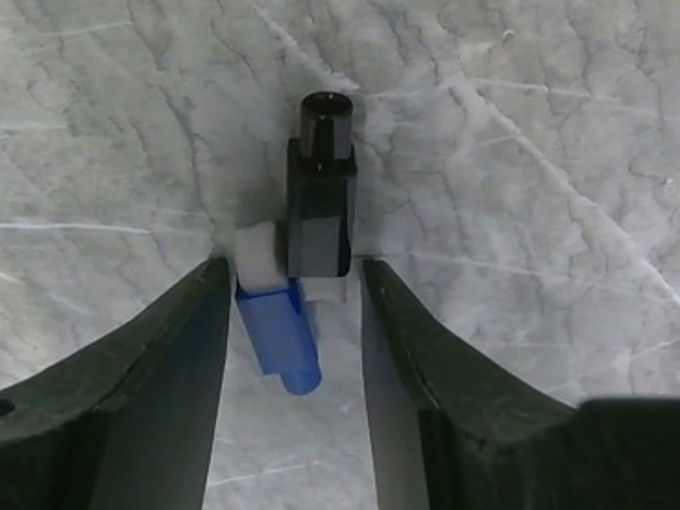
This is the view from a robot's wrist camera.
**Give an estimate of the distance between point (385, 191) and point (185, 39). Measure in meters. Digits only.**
0.048

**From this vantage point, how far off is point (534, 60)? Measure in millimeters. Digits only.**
124

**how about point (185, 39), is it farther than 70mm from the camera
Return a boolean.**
True

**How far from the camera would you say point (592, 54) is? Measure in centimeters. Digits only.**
12.4

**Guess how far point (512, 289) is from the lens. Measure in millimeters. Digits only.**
160

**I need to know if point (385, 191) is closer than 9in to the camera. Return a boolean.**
True

